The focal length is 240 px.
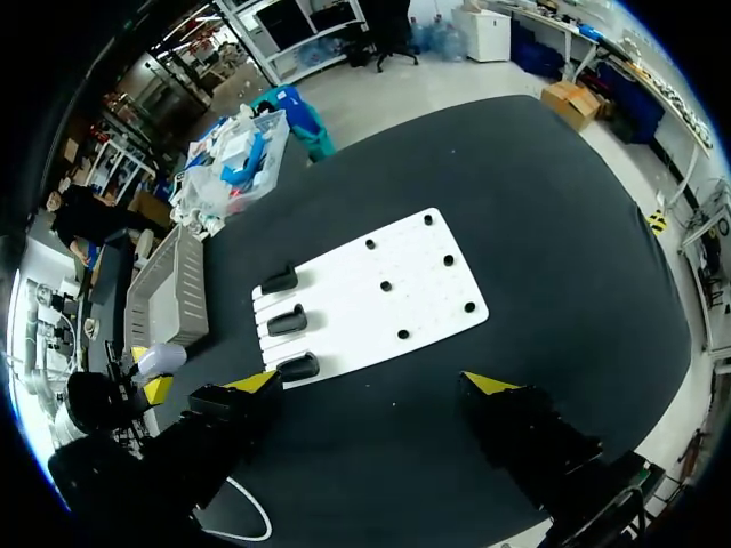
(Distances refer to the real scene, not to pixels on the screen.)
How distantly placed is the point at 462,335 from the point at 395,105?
191.6 centimetres

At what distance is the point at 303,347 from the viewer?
0.302 m

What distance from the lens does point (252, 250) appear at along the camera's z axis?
1.259 ft

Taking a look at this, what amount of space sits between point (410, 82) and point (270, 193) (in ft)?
6.744

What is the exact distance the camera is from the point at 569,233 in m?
0.245

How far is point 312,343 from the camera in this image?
29.9 centimetres

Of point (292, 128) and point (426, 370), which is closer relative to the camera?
point (426, 370)

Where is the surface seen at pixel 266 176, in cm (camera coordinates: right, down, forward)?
(-28.0, -29.7, 55.7)

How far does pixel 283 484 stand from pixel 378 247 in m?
0.389

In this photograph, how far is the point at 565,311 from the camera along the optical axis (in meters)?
0.226

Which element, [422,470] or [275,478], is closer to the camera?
[422,470]

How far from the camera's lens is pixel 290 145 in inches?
26.20

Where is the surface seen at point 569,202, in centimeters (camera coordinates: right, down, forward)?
(29.7, -12.6, 25.3)

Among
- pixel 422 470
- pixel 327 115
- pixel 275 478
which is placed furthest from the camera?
pixel 327 115

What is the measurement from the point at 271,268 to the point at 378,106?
184.1 cm

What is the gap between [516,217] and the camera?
10.75 inches

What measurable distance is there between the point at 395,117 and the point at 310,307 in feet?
5.656

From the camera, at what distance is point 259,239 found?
15.19 inches

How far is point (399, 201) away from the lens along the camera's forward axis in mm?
327

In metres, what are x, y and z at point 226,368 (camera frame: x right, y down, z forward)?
(-0.243, 0.138, 0.338)

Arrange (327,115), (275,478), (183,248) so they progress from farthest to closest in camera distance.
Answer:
(327,115) → (183,248) → (275,478)

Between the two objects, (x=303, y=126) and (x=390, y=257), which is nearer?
(x=390, y=257)

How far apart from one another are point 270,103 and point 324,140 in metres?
0.401
